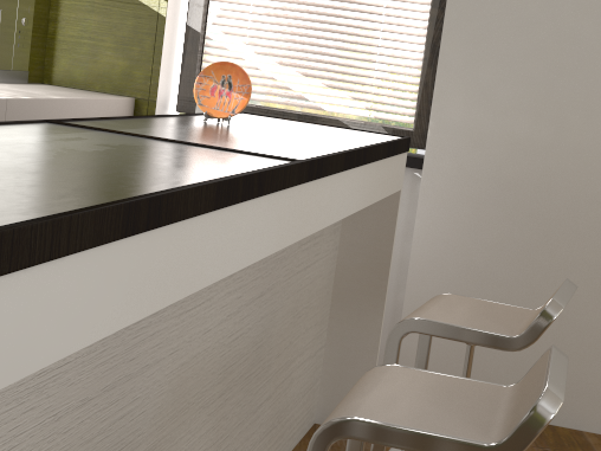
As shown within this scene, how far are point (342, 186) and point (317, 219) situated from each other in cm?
25

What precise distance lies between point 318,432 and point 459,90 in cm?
260

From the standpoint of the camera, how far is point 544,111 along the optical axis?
165 inches

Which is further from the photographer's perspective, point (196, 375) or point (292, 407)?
point (292, 407)

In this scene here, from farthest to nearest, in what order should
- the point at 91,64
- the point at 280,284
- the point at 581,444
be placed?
the point at 91,64 > the point at 581,444 > the point at 280,284

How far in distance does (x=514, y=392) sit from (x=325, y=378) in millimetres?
1916

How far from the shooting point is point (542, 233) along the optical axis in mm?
4252

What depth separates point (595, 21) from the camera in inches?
161

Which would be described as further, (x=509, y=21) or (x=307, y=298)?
(x=509, y=21)

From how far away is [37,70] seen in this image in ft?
15.8

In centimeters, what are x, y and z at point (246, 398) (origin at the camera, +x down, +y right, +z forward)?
(50, -15, 306)

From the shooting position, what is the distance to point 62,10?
15.8 feet

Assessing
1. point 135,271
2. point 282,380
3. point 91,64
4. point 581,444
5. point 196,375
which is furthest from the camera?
point 91,64

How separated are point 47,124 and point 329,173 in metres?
0.69

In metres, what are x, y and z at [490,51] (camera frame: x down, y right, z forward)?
(-0.71, 0.78, 4.22)

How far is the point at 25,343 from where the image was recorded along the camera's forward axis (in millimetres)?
1305

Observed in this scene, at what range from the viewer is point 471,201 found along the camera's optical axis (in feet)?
14.2

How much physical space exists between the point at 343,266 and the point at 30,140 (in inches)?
76.5

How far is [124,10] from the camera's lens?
15.5 ft

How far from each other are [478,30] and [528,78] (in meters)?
0.28

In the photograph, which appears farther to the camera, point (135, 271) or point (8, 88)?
point (8, 88)

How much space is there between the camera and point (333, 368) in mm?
3997

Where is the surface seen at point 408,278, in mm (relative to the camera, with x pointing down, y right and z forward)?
(225, 459, 4428)
